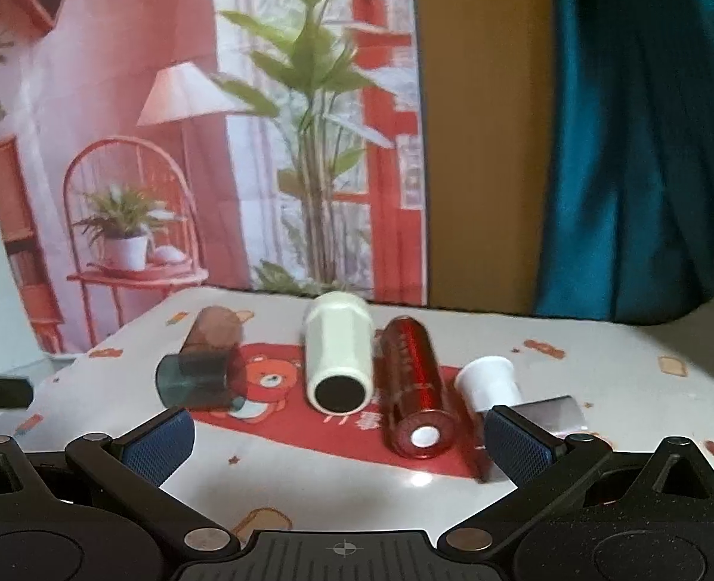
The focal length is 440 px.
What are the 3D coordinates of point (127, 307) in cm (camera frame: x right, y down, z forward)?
(-61.0, 4.1, 107.6)

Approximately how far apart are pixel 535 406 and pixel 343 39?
0.709 metres

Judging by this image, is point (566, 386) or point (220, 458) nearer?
point (220, 458)

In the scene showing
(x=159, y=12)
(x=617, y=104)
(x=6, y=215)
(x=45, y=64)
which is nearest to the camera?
(x=617, y=104)

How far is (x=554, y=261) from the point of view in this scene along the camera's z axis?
60.1 centimetres

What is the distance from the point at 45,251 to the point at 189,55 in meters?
0.704

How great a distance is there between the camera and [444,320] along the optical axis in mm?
646

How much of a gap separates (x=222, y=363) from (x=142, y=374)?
0.572 ft

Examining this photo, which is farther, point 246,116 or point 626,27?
point 246,116

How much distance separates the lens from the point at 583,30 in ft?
1.433

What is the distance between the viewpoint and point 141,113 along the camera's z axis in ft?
2.773

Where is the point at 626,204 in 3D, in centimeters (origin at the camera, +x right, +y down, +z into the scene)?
(34.7, -11.3, 49.1)

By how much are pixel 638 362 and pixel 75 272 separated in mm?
1287

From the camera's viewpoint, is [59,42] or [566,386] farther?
[59,42]

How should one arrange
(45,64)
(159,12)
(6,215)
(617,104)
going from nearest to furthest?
(617,104)
(159,12)
(45,64)
(6,215)

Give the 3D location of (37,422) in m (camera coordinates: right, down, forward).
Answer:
(-0.413, 0.169, 0.449)

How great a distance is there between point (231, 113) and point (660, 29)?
0.767m

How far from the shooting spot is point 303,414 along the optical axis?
1.563 ft

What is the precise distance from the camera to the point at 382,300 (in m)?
0.948

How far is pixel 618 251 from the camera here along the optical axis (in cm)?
54.4

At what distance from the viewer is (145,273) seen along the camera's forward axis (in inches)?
40.14

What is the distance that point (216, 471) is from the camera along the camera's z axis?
15.66 inches

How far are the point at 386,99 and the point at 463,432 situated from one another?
24.28 inches
